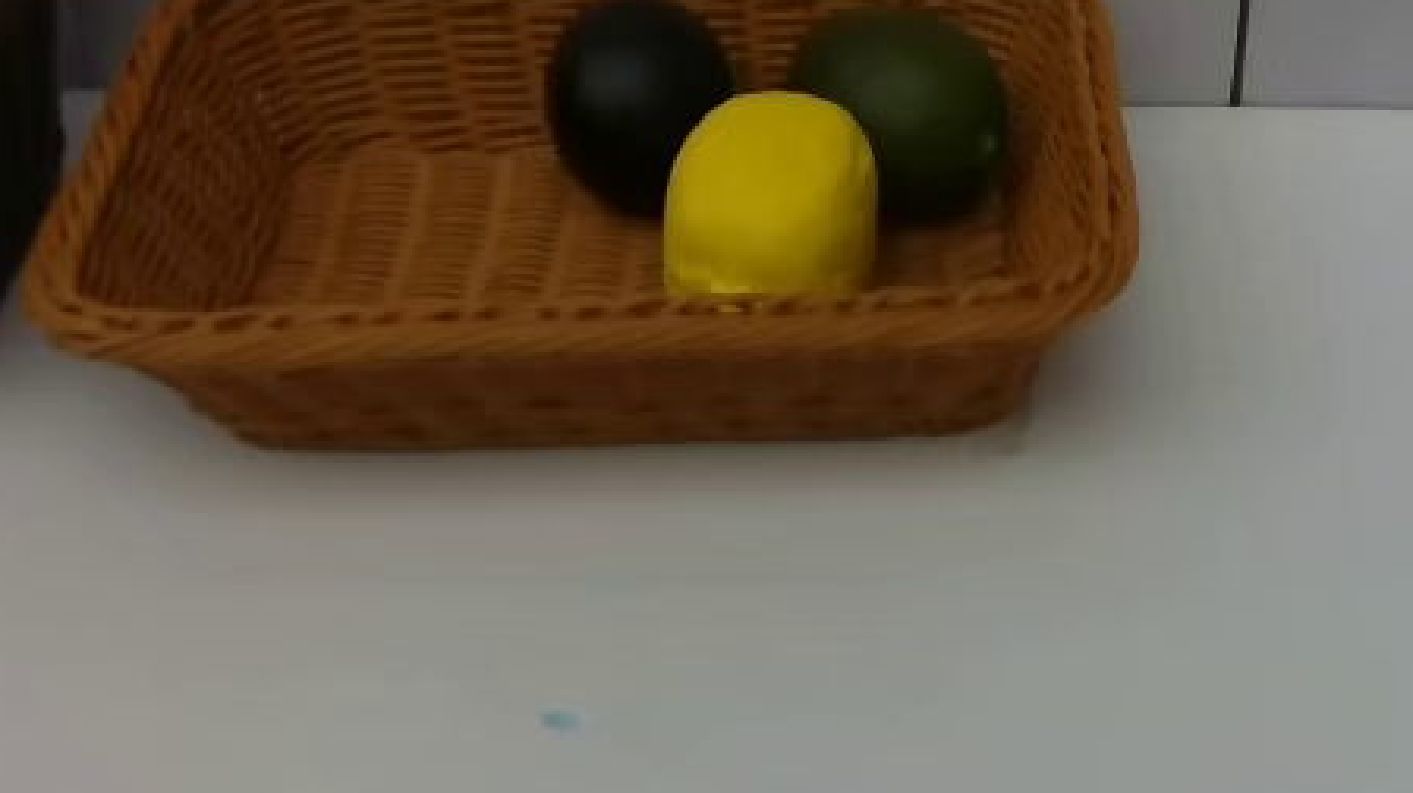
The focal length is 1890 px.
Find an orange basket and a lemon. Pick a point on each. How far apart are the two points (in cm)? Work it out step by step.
Orange basket: pixel (583, 379), depth ~ 50.5 cm
Lemon: pixel (772, 202), depth ~ 51.7 cm
Gap in the image plane ~ 7.0 cm
Depth gap = 51.7 - 50.5 = 1.2 cm
Distance = sqrt(gap in the image plane**2 + depth gap**2) = sqrt(7.0**2 + 1.2**2) = 7.1 cm
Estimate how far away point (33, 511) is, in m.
0.529
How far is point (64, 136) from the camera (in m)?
0.644
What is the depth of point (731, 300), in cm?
48.9
